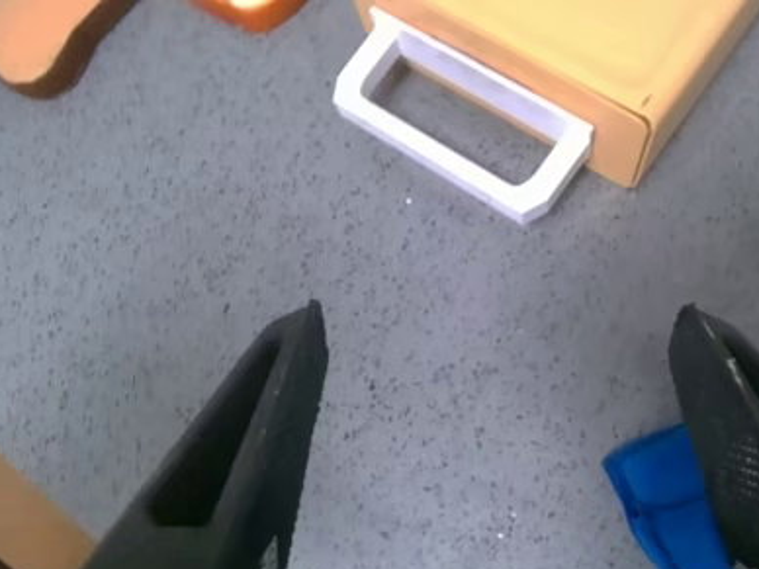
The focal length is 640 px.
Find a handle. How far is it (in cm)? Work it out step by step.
Location: (396, 42)
Opposite edges: (431, 168), (487, 70)
Size in the image = sqrt((487 - 431)^2 + (168 - 70)^2) = 113 px
Real size: about 6.1 cm
Depth = focal length * real size / size in the image = 640 * 6.1 / 113 = 34.5 cm
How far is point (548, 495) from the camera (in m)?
0.34
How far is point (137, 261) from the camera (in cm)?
40.9
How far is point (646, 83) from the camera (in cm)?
30.3
